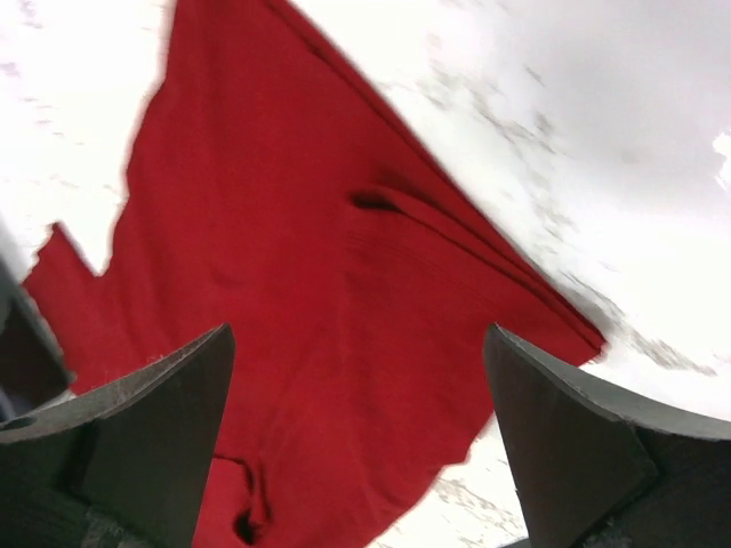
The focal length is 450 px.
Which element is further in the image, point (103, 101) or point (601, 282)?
point (103, 101)

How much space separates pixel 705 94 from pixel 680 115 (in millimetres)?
10

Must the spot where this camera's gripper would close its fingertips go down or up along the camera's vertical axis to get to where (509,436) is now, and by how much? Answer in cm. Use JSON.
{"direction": "down", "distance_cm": 2.5}

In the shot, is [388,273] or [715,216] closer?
[715,216]

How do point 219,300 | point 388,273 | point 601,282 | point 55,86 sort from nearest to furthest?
1. point 601,282
2. point 388,273
3. point 219,300
4. point 55,86

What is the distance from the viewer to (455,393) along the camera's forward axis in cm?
26.8

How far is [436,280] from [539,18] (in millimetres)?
134

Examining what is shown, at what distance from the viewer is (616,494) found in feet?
0.239

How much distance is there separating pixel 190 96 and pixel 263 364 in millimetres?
209

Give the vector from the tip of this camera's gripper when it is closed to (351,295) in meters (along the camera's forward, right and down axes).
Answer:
(0.142, -0.006, -0.008)

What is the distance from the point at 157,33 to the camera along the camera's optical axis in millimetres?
319

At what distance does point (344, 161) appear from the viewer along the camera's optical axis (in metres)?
0.265

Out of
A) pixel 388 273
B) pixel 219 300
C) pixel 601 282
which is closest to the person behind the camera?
pixel 601 282

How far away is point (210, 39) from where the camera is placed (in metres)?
0.292

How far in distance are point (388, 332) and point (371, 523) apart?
17.1cm

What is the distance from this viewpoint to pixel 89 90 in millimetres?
385

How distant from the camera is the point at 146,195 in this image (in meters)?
0.379

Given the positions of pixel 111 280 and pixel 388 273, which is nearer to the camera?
pixel 388 273

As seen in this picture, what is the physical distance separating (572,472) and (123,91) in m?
0.407

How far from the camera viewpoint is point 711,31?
0.164 m

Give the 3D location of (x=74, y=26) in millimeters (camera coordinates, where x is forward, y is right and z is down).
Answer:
(370, -241, -208)

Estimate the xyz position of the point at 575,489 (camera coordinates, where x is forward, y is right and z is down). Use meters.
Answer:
(0.087, 0.042, 0.042)

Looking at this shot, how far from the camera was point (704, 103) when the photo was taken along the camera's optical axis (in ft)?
0.559

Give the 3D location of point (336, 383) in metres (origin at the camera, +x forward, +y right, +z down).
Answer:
(0.321, -0.019, 0.078)

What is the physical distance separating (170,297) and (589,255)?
1.133 ft

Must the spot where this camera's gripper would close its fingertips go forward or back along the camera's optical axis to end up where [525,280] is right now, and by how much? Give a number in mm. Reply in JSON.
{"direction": "forward", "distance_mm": 78}

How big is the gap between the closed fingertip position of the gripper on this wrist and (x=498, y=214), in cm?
11.6
